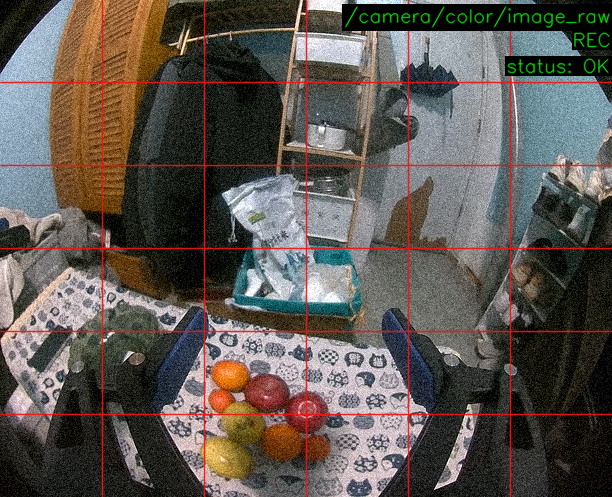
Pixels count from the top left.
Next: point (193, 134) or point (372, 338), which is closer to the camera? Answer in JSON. {"value": "point (193, 134)"}
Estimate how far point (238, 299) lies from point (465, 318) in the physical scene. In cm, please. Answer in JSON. {"value_cm": 123.7}
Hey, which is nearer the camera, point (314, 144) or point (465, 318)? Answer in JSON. {"value": "point (314, 144)"}
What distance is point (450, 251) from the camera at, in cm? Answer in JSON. {"value_cm": 164.3}
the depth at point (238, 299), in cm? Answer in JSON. {"value_cm": 60.6}
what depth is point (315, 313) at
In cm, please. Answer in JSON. {"value_cm": 61.6}
